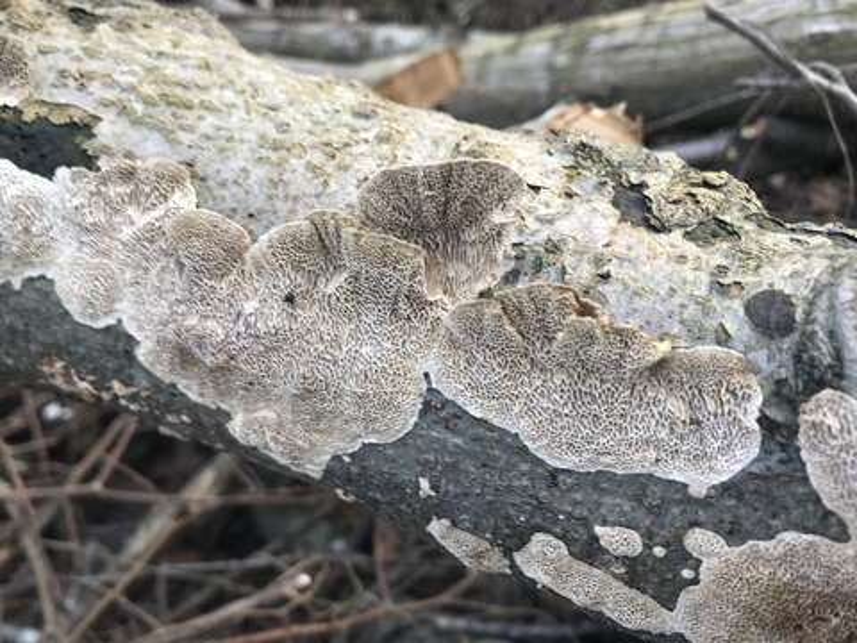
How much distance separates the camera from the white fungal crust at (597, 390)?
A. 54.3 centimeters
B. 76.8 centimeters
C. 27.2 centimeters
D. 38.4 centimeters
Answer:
C.
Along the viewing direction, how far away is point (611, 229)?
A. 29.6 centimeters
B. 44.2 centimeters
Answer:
A.
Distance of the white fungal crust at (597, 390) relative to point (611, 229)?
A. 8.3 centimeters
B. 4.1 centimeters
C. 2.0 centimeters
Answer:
B.
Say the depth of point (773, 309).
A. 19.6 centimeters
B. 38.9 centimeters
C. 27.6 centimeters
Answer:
C.
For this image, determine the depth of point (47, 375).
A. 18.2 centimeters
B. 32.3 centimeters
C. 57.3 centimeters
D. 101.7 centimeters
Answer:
B.
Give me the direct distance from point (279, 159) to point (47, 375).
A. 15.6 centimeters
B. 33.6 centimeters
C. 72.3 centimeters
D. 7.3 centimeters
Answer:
D.
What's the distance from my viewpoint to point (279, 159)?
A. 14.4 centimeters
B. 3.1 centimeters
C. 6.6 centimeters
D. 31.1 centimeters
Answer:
D.
